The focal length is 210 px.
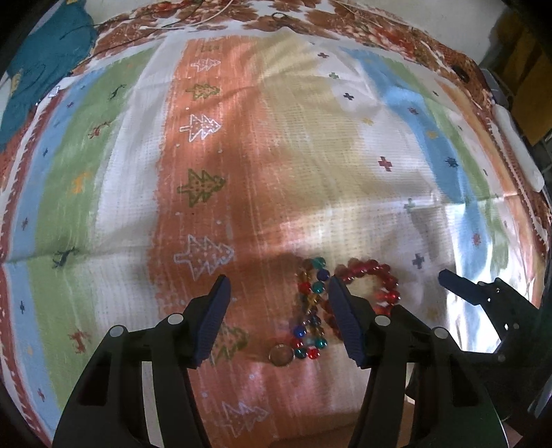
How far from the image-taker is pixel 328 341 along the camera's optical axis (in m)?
0.14

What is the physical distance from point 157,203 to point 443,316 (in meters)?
0.29

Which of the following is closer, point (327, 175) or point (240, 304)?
point (240, 304)

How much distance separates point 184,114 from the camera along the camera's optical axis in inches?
7.40

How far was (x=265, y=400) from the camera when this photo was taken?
4.76 inches

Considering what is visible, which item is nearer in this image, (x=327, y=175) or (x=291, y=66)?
(x=327, y=175)

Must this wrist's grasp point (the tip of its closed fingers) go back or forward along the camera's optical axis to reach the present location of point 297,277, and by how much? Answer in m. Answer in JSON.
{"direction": "forward", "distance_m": 0.026}

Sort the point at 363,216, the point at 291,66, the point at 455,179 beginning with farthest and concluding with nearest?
1. the point at 291,66
2. the point at 455,179
3. the point at 363,216

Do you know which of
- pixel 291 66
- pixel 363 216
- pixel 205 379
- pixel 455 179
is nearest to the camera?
pixel 205 379

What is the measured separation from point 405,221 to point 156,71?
378mm

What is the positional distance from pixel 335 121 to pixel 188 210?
0.591 feet

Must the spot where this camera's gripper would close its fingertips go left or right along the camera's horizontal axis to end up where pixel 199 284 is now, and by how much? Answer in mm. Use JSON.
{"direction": "left", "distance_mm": 58}

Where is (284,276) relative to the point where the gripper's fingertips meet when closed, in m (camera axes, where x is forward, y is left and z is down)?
(0.025, -0.003, 0.002)

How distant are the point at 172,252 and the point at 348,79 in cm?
32.6

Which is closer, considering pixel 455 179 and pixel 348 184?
pixel 348 184

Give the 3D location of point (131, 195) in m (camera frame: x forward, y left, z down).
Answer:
(0.154, 0.131, -0.028)

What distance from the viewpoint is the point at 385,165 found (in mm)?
202

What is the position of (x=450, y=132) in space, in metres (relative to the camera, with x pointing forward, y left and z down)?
(0.277, -0.327, -0.182)

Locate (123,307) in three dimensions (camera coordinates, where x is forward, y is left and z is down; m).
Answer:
(0.120, 0.119, 0.061)

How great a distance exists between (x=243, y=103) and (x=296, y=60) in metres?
0.14

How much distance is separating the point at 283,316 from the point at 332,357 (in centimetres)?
5.3

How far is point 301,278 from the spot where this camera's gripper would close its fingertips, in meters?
0.03

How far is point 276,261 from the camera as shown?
6.08 inches

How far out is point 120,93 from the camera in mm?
189

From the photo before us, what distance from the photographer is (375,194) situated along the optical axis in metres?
0.18

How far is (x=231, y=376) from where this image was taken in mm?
123

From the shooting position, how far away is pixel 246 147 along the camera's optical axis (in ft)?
0.60
